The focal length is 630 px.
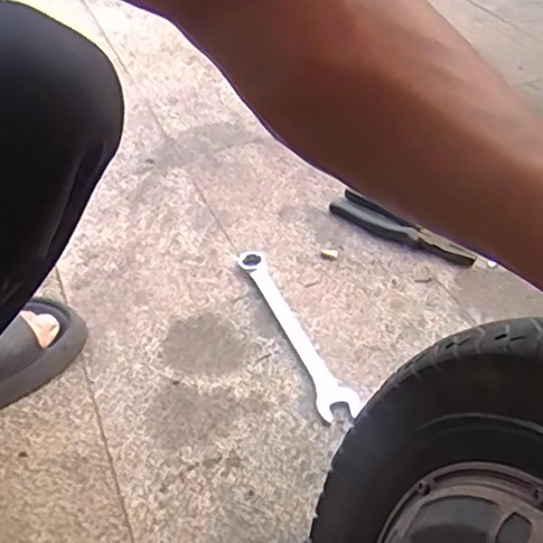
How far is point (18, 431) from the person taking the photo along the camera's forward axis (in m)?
0.601

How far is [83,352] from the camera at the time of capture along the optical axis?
0.661 m

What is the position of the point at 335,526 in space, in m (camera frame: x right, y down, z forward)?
(0.042, 0.166, 0.418)

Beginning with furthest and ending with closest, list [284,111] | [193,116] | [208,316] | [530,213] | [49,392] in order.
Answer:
[193,116], [208,316], [49,392], [284,111], [530,213]

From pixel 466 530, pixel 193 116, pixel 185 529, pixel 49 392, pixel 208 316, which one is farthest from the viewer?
pixel 193 116

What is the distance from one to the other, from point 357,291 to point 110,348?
0.276m

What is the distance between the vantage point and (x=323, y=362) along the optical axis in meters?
0.653

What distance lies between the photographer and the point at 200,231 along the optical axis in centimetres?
79.9

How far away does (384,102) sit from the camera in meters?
0.220

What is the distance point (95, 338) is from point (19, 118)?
0.359 metres

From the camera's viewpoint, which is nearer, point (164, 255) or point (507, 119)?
point (507, 119)

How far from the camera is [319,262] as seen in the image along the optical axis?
0.760 metres

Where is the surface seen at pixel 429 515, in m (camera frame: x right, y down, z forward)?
(0.080, 0.123, 0.319)

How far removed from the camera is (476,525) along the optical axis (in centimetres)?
29.0

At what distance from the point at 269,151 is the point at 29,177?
584mm

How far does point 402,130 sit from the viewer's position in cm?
21.9

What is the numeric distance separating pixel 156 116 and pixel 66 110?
638mm

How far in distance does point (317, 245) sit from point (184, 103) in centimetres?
38.3

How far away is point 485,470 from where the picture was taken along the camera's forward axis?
1.010 feet

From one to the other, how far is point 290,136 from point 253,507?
1.249ft

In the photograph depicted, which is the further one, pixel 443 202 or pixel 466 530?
pixel 466 530

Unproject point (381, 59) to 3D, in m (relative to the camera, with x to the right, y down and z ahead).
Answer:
(0.039, -0.076, 0.221)

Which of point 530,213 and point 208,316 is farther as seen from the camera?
point 208,316
